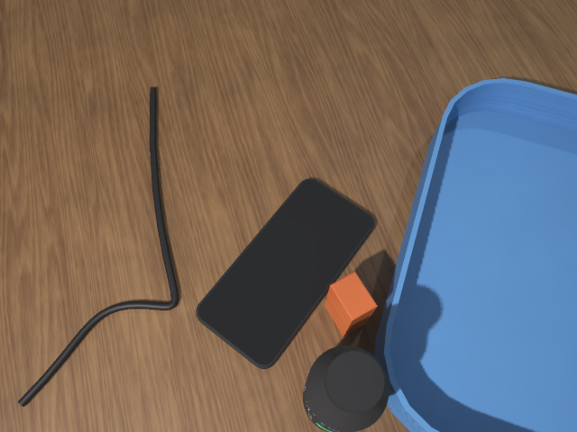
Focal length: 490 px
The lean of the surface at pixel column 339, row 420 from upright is 26°.
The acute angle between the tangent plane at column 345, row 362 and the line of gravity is 90°.
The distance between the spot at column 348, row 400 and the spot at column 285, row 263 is 15 centimetres.
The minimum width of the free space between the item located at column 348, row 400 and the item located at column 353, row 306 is 2 centimetres.
